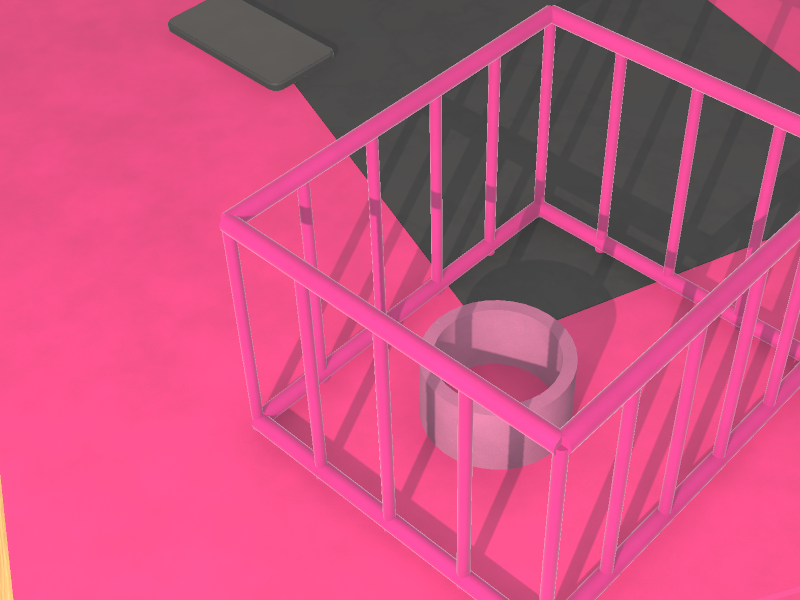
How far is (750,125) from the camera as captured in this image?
990 millimetres

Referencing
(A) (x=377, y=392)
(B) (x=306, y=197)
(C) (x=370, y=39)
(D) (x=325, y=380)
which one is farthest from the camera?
(C) (x=370, y=39)

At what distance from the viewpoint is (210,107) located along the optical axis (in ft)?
3.367

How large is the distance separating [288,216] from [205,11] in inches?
10.84

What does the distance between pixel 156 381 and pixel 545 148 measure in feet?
0.986

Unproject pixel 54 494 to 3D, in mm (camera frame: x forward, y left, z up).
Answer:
(756, 201, -113)

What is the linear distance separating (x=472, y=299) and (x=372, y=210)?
0.422 ft

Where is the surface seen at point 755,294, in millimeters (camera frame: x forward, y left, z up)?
(654, -179, 3)

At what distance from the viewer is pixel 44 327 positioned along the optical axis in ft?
2.804

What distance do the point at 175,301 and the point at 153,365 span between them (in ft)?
0.192

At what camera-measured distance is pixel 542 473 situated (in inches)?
29.82

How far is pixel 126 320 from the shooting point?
85.7 centimetres

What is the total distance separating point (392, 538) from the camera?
727 mm

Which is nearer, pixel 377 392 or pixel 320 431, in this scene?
pixel 377 392

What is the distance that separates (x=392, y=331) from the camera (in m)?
0.606

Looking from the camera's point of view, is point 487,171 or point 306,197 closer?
point 306,197

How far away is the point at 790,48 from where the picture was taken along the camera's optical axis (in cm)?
106.4
